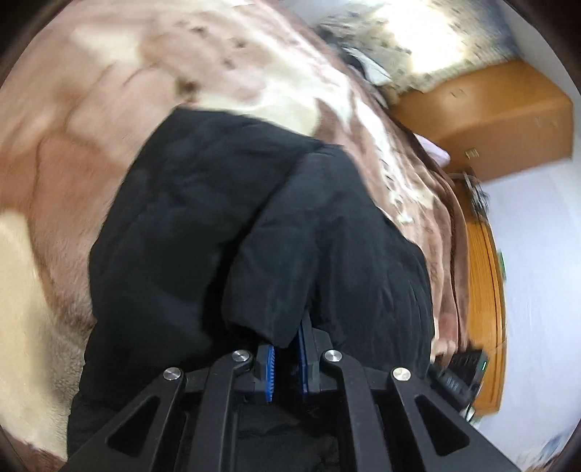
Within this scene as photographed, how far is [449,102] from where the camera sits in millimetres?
958

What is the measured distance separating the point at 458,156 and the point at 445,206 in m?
0.543

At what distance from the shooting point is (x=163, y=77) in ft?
0.492

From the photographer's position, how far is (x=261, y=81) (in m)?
0.267

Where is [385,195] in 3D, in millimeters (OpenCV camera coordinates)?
(244, -146, 521)

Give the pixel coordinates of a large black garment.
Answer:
(225,225)

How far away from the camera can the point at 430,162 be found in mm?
958

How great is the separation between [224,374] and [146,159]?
141 millimetres

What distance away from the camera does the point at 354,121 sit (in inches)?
19.46

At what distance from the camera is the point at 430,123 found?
3.413ft

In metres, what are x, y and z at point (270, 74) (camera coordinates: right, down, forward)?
(-0.029, -0.295, 0.285)

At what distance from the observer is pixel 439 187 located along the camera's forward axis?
85.8 centimetres

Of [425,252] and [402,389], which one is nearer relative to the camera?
[402,389]

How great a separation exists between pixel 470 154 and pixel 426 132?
31.8cm

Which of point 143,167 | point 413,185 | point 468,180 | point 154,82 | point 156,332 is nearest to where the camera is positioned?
point 156,332

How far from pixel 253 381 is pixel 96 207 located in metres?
0.146

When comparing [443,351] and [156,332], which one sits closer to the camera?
[156,332]

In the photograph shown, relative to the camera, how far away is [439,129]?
979mm
